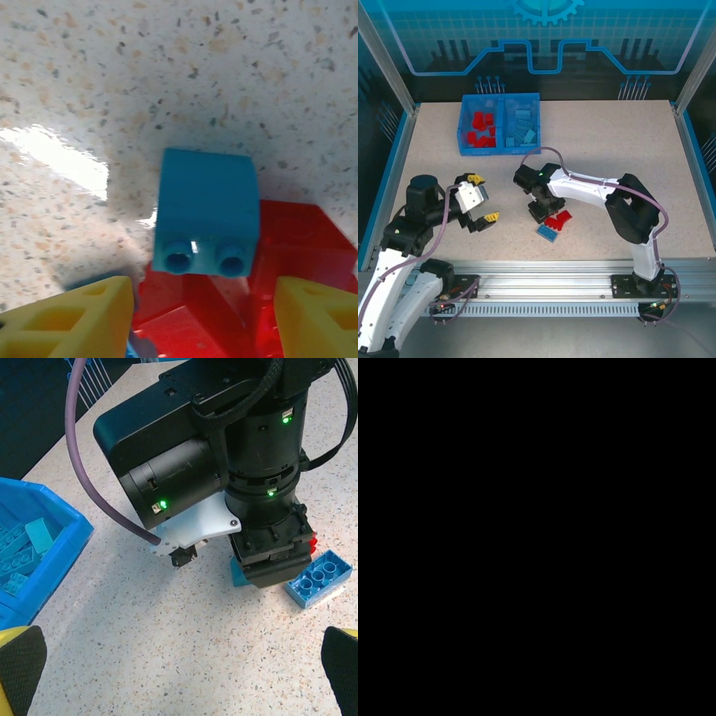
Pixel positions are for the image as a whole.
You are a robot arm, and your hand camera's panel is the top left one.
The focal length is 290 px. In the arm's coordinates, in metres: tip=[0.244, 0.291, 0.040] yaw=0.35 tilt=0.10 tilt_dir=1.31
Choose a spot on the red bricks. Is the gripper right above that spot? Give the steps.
Red bricks: pixel (303, 250)
Spot straight below the gripper: (197, 239)
Gap right in the image ≈ 0.031 m
Gap up in the image ≈ 0.014 m (measured in the arm's xy plane; from this camera angle, the point appears below the landing spot)
Image right, in the arm's axes = (cos(yaw), sin(yaw)) = (cos(0.35), sin(0.35)) = (0.939, 0.343)
Image up, in the arm's axes = (-sin(yaw), cos(yaw)) = (-0.343, 0.939)
Move = gap right × image right + gap up × image up = 0.031 × (0.939, 0.343) + 0.014 × (-0.343, 0.939) = (0.024, 0.024) m
Target = tip + move = (0.244, 0.291) + (0.024, 0.024) = (0.268, 0.315) m
Length of the move = √(0.024² + 0.024²) = 0.034 m
Lined up (within 0.02 m)? 0.034 ≥ 0.02, so no
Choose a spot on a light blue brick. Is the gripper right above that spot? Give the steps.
Light blue brick: pixel (209, 212)
Spot straight below the gripper: (197, 239)
Gap right in the image ≈ 0.002 m
Gap up in the image ≈ 0.026 m
Image right, in the arm's axes = (cos(yaw), sin(yaw)) = (cos(0.35), sin(0.35)) = (0.939, 0.343)
Image up, in the arm's axes = (-sin(yaw), cos(yaw)) = (-0.343, 0.939)
Move = gap right × image right + gap up × image up = 0.002 × (0.939, 0.343) + 0.026 × (-0.343, 0.939) = (-0.007, 0.025) m
Target = tip + move = (0.244, 0.291) + (-0.007, 0.025) = (0.237, 0.316) m
Length of the move = √((-0.007)² + 0.025²) = 0.026 m
Lined up (within 0.02 m)? 0.026 ≥ 0.02, so no
